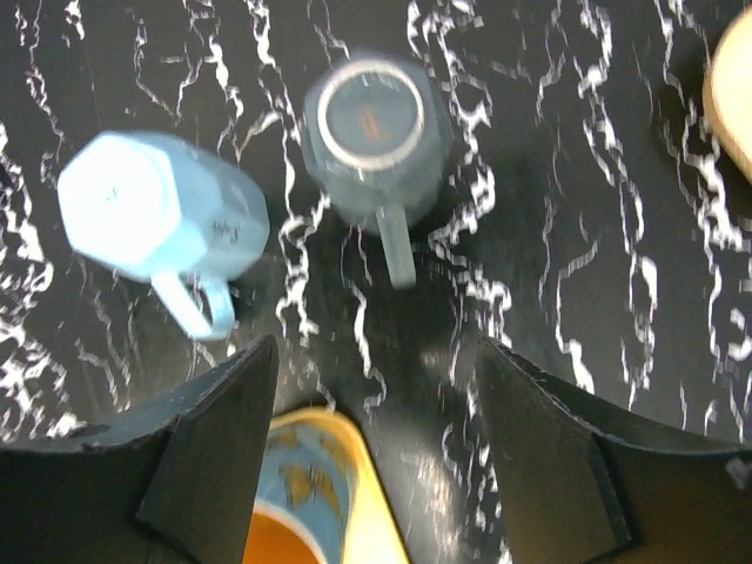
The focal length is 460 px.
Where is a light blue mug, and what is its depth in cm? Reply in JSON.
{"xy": [155, 208], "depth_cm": 21.2}
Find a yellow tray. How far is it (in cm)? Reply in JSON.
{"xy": [371, 537], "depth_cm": 31.5}
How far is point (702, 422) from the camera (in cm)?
30.8
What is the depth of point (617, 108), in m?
0.306
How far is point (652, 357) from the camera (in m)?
0.308
